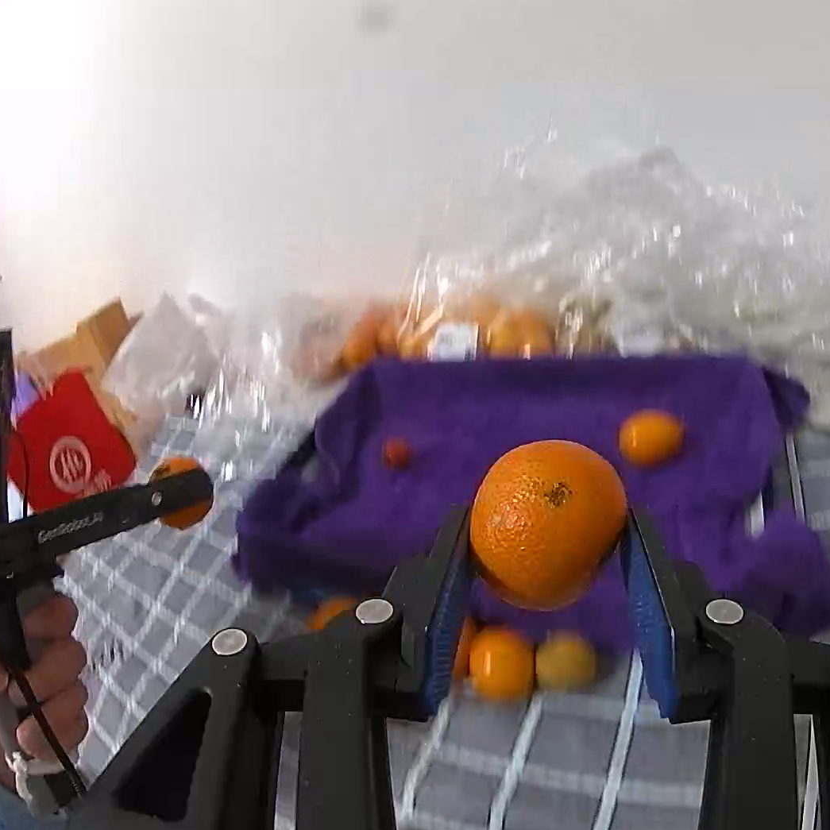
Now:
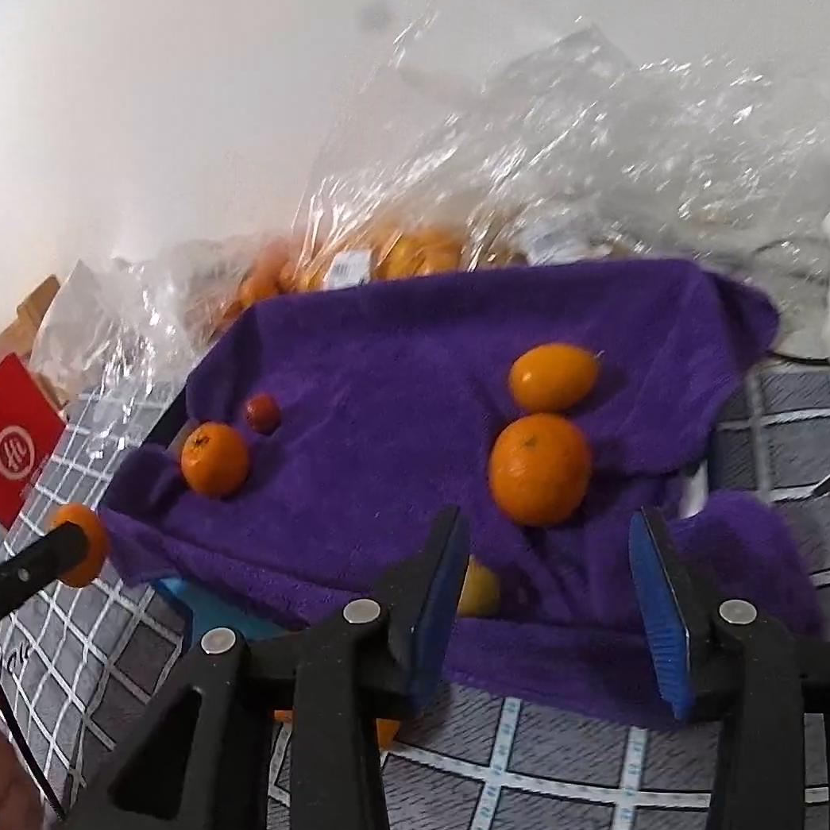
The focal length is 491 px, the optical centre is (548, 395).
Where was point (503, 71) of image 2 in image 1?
[591, 180]
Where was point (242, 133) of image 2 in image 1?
[344, 202]
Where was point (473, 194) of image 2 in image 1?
[566, 285]
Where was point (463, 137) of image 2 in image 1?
[556, 234]
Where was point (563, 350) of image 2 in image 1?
[656, 421]
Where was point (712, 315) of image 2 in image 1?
[762, 396]
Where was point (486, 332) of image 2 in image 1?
[586, 403]
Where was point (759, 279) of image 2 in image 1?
[795, 367]
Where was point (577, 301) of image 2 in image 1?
[660, 382]
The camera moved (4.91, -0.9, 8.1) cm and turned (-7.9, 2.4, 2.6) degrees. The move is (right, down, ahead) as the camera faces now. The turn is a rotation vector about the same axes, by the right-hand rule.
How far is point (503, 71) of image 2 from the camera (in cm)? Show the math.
In image 1: (591, 180)
Lens distortion: too large to triangulate
Depth ~ 32.8 cm
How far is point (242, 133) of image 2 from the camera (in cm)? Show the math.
In image 1: (344, 202)
Lens distortion: too large to triangulate
Depth ~ 39.2 cm
